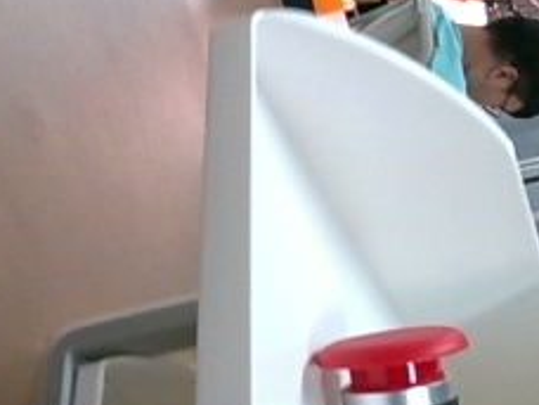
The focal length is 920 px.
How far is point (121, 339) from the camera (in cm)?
37.8
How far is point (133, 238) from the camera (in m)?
0.50
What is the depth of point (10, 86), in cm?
40.8
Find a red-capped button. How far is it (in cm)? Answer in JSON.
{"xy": [393, 358], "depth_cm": 22.3}
